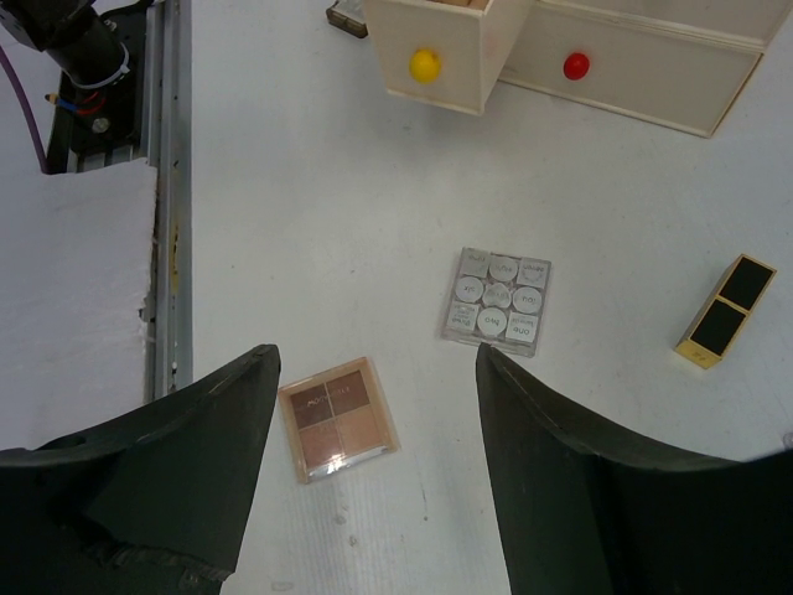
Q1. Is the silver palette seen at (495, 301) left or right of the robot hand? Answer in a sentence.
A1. To bring the tool in line with the silver palette seen at (495, 301), nudge it right.

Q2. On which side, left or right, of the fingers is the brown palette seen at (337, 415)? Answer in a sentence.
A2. To grasp the brown palette seen at (337, 415), the jaws have to slide left.

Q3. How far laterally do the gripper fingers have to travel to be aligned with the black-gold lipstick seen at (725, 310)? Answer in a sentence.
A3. I need to move sideways to line up with the black-gold lipstick seen at (725, 310), and the move is 21.2 cm to the right.

